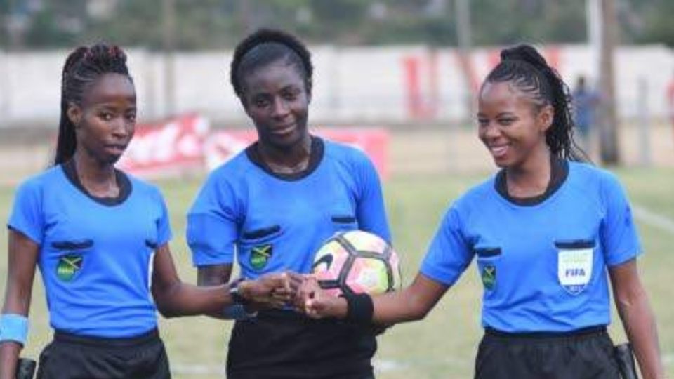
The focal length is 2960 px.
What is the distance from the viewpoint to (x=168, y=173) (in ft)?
167

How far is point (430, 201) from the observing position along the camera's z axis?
4010 centimetres

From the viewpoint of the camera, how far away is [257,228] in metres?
10.0

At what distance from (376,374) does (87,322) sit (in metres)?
8.09

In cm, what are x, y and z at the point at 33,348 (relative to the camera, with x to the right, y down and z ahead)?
(-193, 101, 1884)

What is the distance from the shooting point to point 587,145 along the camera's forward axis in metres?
58.8

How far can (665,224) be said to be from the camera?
112 feet

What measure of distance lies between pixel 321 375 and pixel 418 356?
28.2 ft

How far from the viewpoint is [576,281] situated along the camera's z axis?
30.0 ft

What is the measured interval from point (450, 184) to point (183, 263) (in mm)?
19258

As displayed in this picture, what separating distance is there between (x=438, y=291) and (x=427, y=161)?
5279 centimetres

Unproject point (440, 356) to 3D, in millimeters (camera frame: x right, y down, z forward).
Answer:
(649, 1045, 18549)

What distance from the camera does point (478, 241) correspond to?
9230 millimetres

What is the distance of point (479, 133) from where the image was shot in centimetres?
919

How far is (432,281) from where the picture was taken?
961 cm

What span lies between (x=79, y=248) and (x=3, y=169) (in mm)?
53690

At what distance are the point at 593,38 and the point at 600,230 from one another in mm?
66748

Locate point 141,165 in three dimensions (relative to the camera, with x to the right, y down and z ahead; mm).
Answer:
(-3346, -402, 50660)
